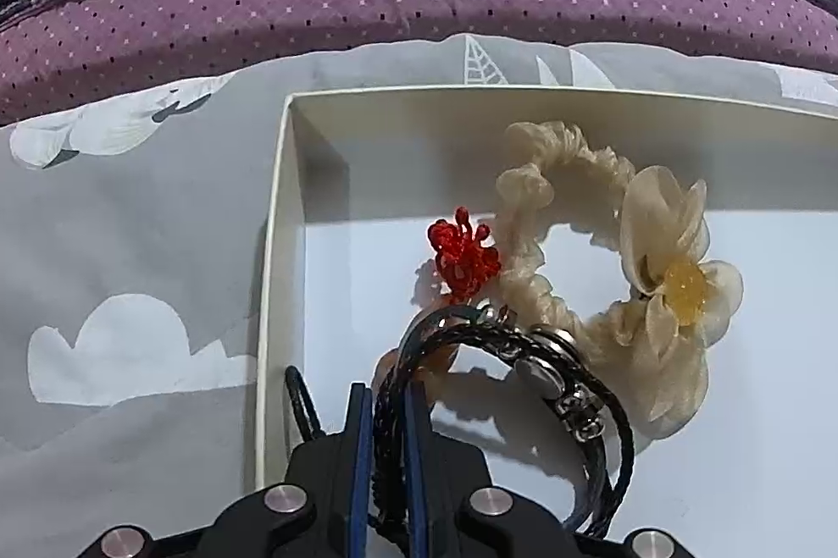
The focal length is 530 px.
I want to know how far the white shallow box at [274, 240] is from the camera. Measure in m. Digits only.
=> 0.123
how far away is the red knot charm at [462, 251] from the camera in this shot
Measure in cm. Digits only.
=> 13.8
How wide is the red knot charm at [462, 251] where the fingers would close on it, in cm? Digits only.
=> 1.7
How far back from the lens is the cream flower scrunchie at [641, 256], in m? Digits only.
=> 0.122
